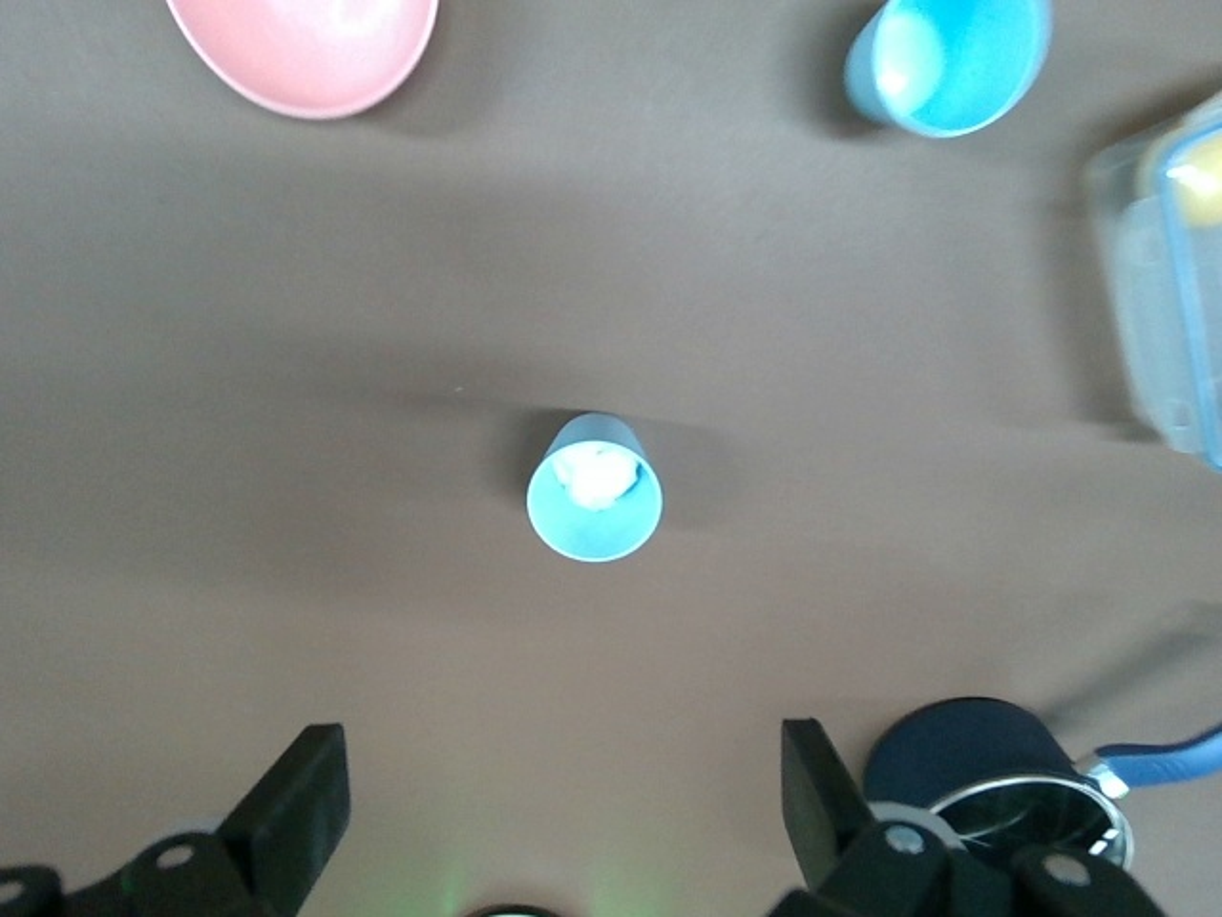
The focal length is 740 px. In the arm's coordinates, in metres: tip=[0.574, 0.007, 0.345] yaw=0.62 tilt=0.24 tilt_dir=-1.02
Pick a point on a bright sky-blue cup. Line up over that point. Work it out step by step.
Bright sky-blue cup: at (604, 533)
Going straight down, the gripper lands at: (601, 372)
Offset right in the image ≈ 0.001 m
Offset up in the image ≈ -0.094 m
Image right, in the arm's axes = (cos(yaw), sin(yaw)) = (cos(0.62), sin(0.62)) = (0.814, 0.581)
Image up, in the arm's axes = (-sin(yaw), cos(yaw)) = (-0.581, 0.814)
Move = offset right × image right + offset up × image up = 0.001 × (0.814, 0.581) + (-0.094) × (-0.581, 0.814) = (0.055, -0.076) m
Target = tip + move = (0.574, 0.007) + (0.055, -0.076) = (0.629, -0.069) m
Length of the move = √(0.055² + (-0.076)²) = 0.094 m
Lined up before the move (within 0.02 m)? 0.094 ≥ 0.02, so no
